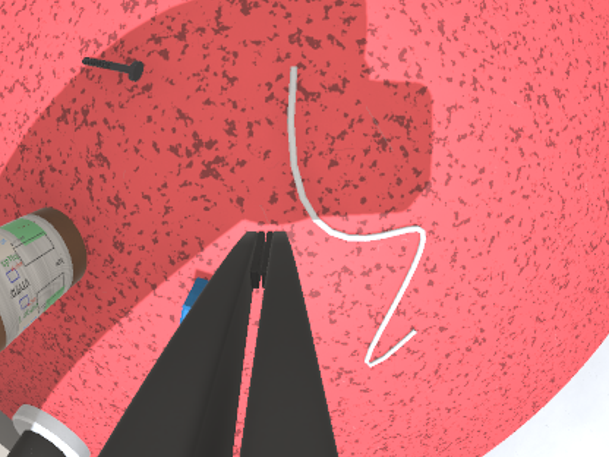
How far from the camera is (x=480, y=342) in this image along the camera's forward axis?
0.593ft

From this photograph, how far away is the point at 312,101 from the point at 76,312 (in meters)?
0.184

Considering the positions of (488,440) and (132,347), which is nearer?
(132,347)

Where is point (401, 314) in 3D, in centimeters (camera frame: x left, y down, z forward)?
(-5.4, 4.8, 16.6)

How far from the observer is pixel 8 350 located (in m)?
0.169

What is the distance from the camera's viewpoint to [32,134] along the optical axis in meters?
0.120

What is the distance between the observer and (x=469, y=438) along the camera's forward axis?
0.744ft

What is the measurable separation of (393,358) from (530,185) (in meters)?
0.129

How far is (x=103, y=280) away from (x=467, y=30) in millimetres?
233

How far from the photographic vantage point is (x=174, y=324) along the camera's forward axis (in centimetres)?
16.0

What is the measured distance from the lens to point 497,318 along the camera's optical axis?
0.176 metres

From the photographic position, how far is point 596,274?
178 millimetres

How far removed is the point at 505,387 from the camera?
0.204 metres

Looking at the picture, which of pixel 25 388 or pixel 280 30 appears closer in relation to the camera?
pixel 280 30

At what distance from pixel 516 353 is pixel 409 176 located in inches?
6.82

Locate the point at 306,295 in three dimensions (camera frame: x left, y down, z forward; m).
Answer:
(-0.001, 0.034, 0.157)

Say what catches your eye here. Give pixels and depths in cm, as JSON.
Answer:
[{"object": "bolt", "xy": [133, 71], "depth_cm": 10.8}]
